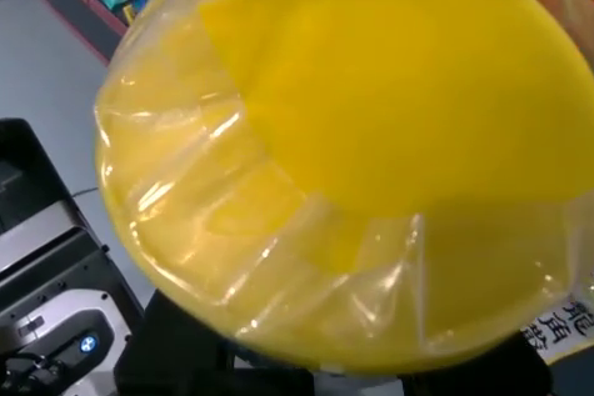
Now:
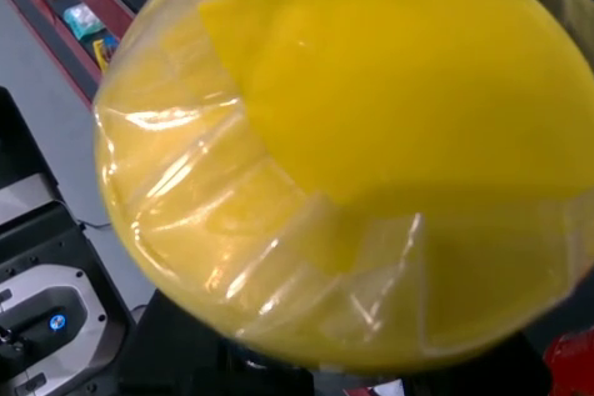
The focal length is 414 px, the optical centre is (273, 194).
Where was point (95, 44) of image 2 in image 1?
[125, 9]
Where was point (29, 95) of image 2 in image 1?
[69, 82]
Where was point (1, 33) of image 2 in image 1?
[39, 31]
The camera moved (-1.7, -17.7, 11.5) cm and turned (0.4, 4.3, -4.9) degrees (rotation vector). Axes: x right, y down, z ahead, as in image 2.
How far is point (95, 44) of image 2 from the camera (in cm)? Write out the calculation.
In image 1: (125, 9)
Lens distortion: small
Corrected for the turn = (125, 9) rotated by (-0.4, -4.3, 4.9) degrees = (106, -6)
Parallax in y = -6 - 44 = -50 px
Pixels from centre = -6 - 194 = -200 px
Depth = (focal length · move down - pixels from centre · move ahead) / parallax = (414 · (-17.7) - (-200) · 11.5) / (-50) = (-7327.8 - (-2300)) / (-50) = -5027.8 / (-50) = 100.6 cm
